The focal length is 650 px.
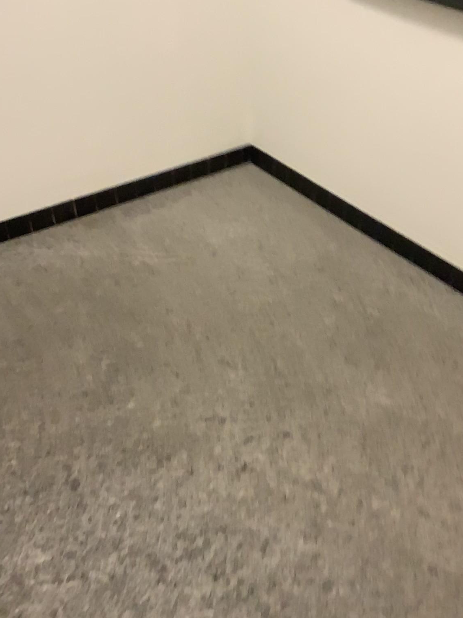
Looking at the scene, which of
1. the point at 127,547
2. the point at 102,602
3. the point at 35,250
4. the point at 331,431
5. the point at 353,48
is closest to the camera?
the point at 102,602

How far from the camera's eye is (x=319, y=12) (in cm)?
247

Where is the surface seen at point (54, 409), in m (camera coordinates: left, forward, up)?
(0.54, 2.01, -0.31)

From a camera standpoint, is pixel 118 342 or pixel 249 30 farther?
pixel 249 30

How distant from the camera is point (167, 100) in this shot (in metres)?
2.83

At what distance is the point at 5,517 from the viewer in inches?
68.1

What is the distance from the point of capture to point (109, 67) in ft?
8.49

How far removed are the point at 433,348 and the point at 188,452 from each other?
91 centimetres

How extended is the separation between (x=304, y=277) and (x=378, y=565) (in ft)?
3.87

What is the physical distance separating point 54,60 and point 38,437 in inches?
55.3

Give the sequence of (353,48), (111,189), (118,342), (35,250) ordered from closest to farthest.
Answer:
(118,342) < (353,48) < (35,250) < (111,189)

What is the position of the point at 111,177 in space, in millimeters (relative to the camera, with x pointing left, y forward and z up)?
(525, 2874, 580)

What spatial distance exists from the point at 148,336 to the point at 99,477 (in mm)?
581

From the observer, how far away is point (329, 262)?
2.59 meters

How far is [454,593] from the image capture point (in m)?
1.55

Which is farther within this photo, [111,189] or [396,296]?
[111,189]

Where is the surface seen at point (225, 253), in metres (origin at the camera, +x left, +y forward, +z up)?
(0.03, 2.65, 0.22)

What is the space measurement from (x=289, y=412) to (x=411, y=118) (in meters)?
1.14

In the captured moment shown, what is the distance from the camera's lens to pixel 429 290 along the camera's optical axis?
243 centimetres

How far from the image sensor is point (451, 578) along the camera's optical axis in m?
1.58

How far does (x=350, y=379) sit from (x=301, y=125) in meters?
1.26

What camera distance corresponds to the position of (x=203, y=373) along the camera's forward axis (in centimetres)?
213

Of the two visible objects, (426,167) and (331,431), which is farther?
(426,167)
